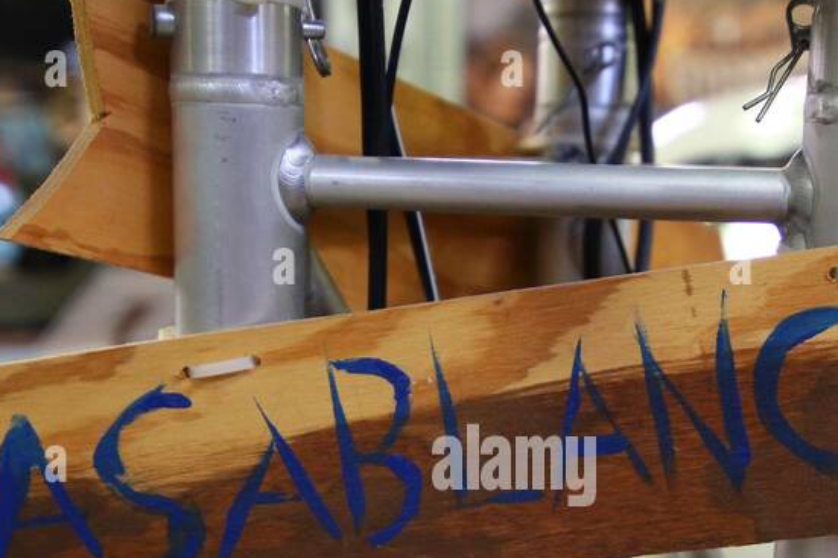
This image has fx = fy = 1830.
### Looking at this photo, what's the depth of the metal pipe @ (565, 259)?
It's about 83.3 cm away.

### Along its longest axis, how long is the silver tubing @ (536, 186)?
I'd put the silver tubing @ (536, 186) at 18.5 cm.

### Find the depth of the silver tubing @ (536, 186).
I'd estimate 66.6 cm.

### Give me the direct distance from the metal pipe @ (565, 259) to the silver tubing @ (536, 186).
Straight line: 16.8 cm.

